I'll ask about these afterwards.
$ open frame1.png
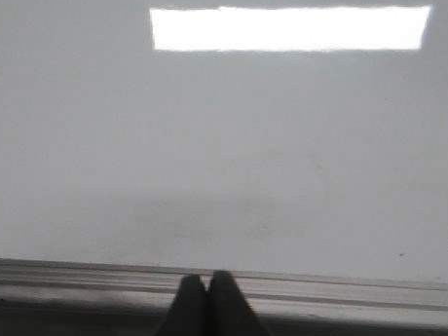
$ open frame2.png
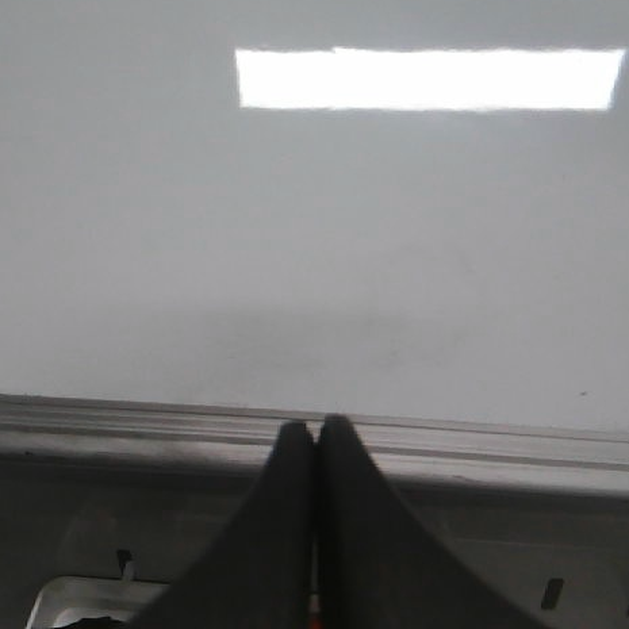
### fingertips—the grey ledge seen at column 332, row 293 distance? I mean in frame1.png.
10.1cm

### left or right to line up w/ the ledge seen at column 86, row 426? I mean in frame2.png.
left

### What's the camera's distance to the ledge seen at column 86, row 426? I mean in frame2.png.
21.0cm

